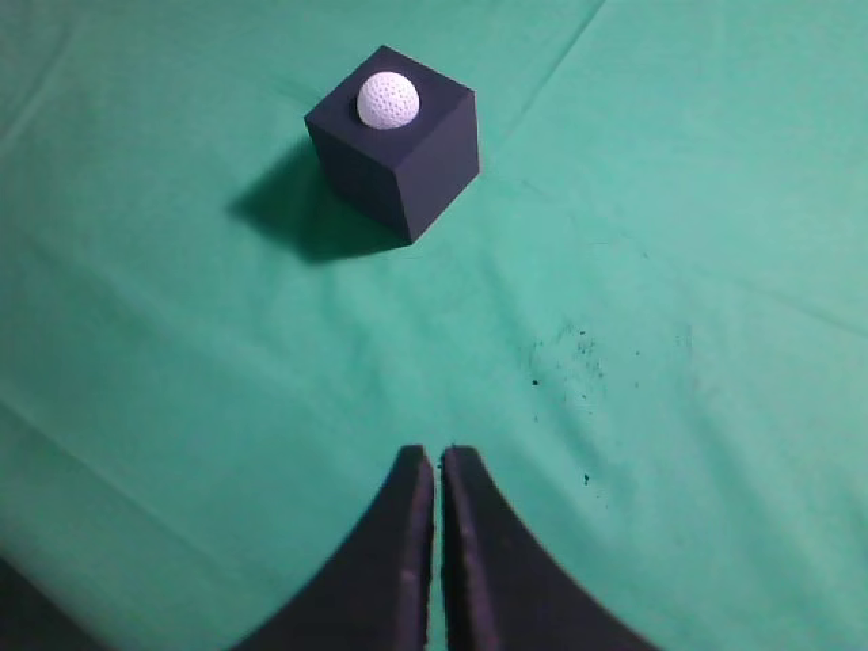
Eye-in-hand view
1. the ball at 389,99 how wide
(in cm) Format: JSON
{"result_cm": 3.9}
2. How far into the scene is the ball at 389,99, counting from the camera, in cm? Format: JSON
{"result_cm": 41.3}
